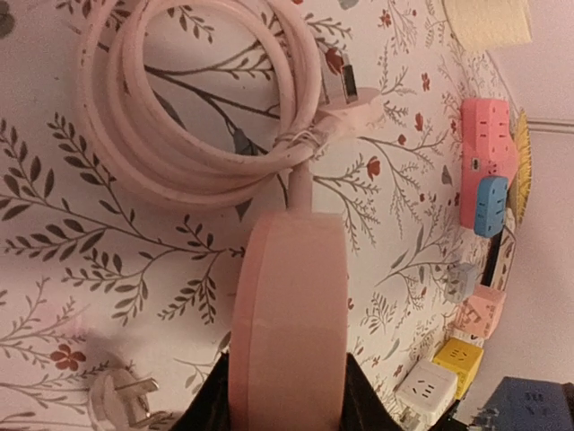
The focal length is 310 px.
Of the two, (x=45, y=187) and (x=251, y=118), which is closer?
(x=45, y=187)

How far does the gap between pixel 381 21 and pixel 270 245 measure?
19.3 centimetres

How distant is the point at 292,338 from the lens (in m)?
0.064

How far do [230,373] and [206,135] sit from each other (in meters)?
0.094

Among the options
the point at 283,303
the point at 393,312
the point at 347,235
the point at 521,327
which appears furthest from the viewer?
the point at 521,327

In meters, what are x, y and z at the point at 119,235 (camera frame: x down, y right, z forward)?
(0.009, -0.064, 0.107)

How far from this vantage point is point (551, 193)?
0.576m

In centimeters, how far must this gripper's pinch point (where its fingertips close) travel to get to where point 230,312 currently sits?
5.8

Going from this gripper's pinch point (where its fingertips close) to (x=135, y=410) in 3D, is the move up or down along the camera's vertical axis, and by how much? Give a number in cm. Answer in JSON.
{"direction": "down", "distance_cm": 2.9}

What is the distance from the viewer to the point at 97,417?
8.2 centimetres

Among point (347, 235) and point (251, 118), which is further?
point (347, 235)

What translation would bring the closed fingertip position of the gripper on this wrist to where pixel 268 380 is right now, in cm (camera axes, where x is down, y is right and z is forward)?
(-1.4, -0.4, -3.2)

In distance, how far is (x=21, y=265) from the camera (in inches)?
3.26

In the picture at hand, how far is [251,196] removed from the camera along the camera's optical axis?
0.435 ft

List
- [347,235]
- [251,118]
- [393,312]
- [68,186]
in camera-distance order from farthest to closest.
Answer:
[393,312] → [347,235] → [251,118] → [68,186]

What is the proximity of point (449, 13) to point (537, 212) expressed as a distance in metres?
0.630

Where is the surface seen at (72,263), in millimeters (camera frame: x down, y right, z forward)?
(20, -81, 96)

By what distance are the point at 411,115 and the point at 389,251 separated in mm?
108

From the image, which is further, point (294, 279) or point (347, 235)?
point (347, 235)

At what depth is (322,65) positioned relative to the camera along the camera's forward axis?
0.510 ft

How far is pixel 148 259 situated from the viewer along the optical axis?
0.380ft

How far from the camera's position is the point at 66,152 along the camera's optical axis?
0.090 m

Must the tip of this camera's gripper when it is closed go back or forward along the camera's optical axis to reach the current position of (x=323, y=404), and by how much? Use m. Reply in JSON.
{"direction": "back", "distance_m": 0.033}

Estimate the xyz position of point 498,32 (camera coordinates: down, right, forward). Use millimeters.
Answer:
(-182, 217, 222)

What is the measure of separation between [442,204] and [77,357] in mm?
312

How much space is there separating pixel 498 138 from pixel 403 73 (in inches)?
5.46

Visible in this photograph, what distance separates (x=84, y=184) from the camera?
96mm
